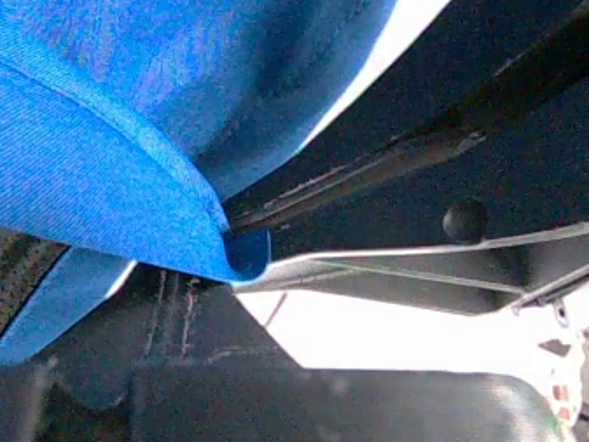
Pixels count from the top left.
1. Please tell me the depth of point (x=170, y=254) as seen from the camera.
Roughly 0.122 metres
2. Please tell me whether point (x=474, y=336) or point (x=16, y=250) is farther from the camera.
Point (x=474, y=336)
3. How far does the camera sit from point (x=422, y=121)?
Roughly 0.122 metres
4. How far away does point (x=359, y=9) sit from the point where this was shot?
Roughly 0.165 metres
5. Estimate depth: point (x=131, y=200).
Roughly 0.113 metres
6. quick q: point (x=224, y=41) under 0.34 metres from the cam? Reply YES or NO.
YES
